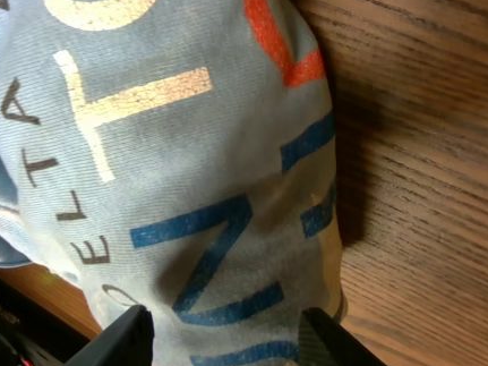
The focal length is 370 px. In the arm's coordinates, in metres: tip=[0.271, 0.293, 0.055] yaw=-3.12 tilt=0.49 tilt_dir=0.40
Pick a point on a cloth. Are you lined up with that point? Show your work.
Cloth: pixel (100, 120)
Going straight down, the gripper lands at: (226, 321)
Gap right in the image ≈ -0.033 m
Gap up in the image ≈ 0.049 m
Image right, in the arm's axes = (cos(yaw), sin(yaw)) = (cos(-3.12), sin(-3.12)) = (-1.000, -0.022)
Image up, in the arm's axes = (-sin(yaw), cos(yaw)) = (0.022, -1.000)
Move = gap right × image right + gap up × image up = -0.033 × (-1.000, -0.022) + 0.049 × (0.022, -1.000) = (0.034, -0.048) m
New position = tip + move = (0.271, 0.293) + (0.034, -0.048) = (0.305, 0.245) m
Distance to move = √(0.034² + (-0.048)²) = 0.059 m
Lined up (within 0.02 m)? 0.059 ≥ 0.02, so no
